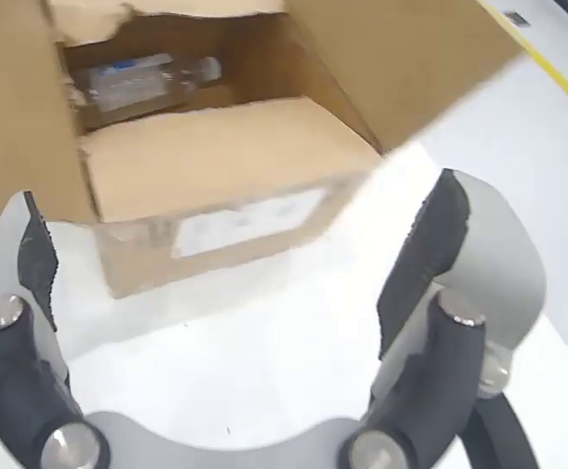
[request] How far into the scene is the bottle at pixel (147, 78), counting from the camera? Tell me briefly.
[reply] 425 mm or so.
[request] Now find how far the bottle at pixel (147, 78) is from point (216, 462). Tell me briefly.
[reply] About 440 mm, straight-line.
[request] For this image, is the camera closer to point (536, 385) or not, when compared with point (309, 41)?
[reply] no
[request] How far back from the lens is point (45, 2)? Tell me briefly.
[reply] Estimated at 311 mm.
[request] Guess how far point (216, 462) is from the lens. Tell me briefly.
[reply] 64 mm from the camera.
[request] So which is further, point (462, 371) or point (137, 415)? Tell me briefly.
[reply] Point (137, 415).
